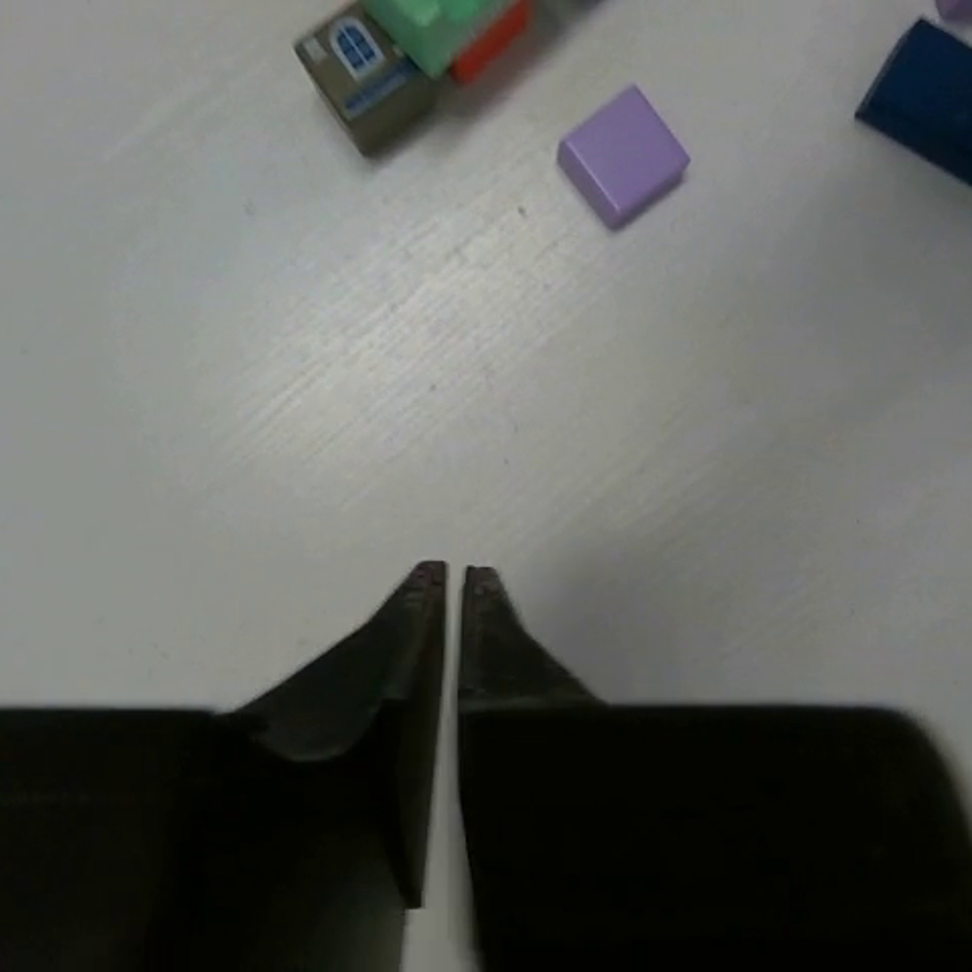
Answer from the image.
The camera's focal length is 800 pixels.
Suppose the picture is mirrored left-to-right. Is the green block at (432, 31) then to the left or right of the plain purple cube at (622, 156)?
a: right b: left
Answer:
a
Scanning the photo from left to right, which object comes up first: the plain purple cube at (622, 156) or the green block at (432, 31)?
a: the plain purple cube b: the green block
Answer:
b
